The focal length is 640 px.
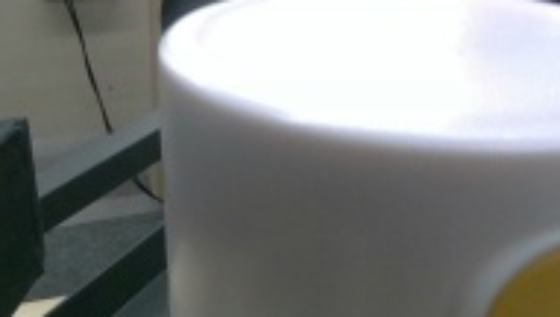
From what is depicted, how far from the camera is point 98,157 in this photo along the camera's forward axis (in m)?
0.21

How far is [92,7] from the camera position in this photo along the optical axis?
1.35 metres

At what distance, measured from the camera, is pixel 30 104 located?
1.40 m

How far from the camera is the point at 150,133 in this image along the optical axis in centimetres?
22.5

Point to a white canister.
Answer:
(423,215)

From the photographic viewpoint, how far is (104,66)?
141.5 cm

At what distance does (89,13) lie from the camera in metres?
1.35
